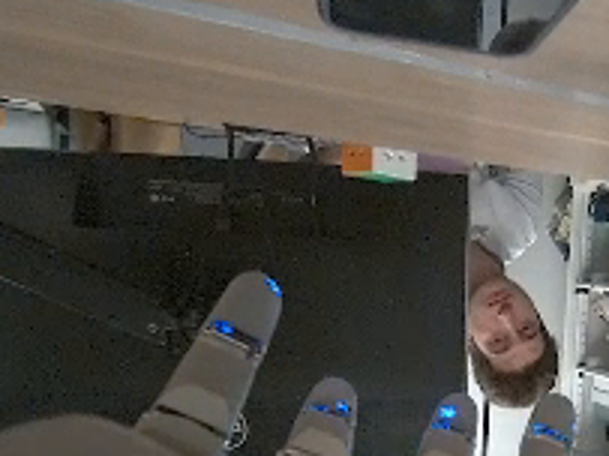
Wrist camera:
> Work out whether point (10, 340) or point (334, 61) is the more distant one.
point (10, 340)
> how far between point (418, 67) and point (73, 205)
roughly 749 millimetres
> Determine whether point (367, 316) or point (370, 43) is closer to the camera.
point (370, 43)
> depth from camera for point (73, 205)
roughly 1024 millimetres
